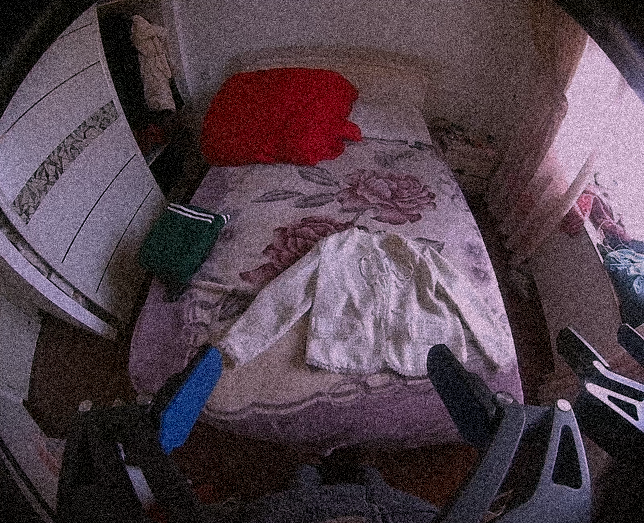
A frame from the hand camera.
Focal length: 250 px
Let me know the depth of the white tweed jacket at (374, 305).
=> 799 mm.
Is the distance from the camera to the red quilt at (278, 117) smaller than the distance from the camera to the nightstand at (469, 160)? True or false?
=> True.
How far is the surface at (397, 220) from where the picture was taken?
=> 1007 mm.
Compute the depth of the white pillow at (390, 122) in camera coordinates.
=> 1257 mm.
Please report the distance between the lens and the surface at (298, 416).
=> 633 mm.
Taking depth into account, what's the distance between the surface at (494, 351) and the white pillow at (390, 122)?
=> 1344 mm.
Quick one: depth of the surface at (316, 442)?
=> 648 mm.
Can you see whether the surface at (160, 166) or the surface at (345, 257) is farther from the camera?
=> The surface at (160, 166).
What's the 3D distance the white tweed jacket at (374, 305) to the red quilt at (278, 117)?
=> 973 mm.
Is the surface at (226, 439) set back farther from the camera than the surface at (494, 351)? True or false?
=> True.
